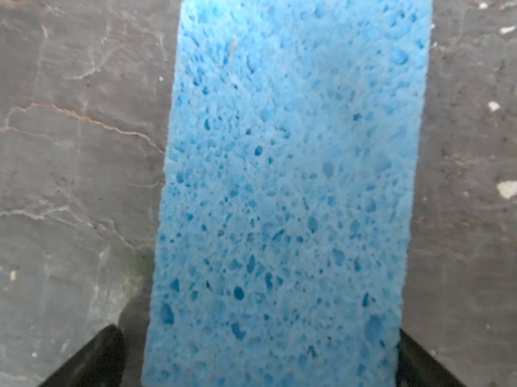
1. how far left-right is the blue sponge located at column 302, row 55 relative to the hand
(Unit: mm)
12 millimeters right
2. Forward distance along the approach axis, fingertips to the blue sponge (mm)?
24 millimeters
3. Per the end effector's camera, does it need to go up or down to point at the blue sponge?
Up
